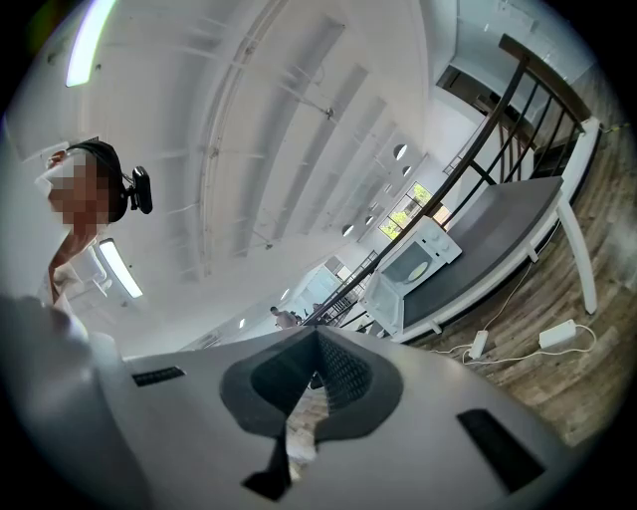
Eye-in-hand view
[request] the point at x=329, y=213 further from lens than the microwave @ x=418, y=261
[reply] Yep.
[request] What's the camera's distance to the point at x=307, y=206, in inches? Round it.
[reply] Around 199 inches.
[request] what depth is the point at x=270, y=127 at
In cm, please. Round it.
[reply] Around 214 centimeters.
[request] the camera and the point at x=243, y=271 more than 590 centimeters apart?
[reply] Nope.
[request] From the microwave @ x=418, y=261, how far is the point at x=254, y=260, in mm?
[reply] Around 4715 millimeters.
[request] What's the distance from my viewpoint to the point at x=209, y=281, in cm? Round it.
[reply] Around 367 centimeters.
